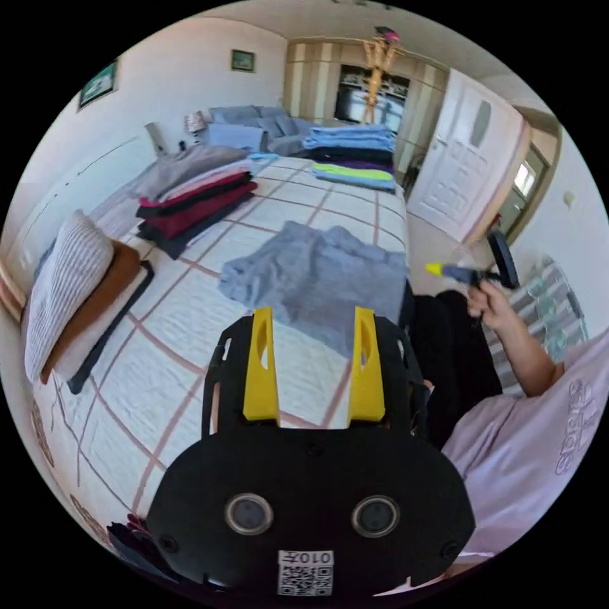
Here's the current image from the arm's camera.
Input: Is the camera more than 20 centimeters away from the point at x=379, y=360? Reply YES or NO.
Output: NO
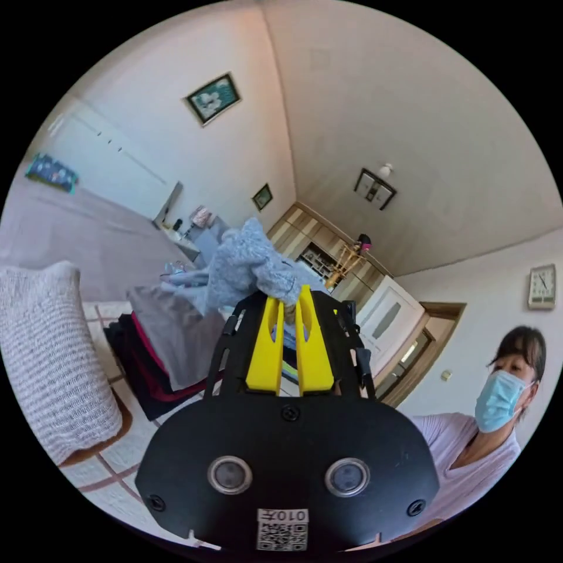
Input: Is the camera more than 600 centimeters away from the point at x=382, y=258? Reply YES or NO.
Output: NO
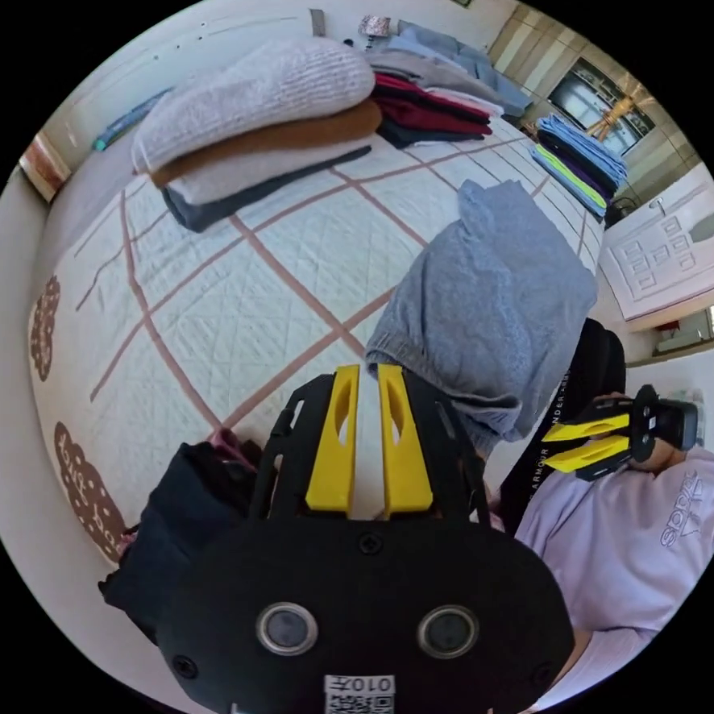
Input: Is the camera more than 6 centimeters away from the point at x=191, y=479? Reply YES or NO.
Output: YES
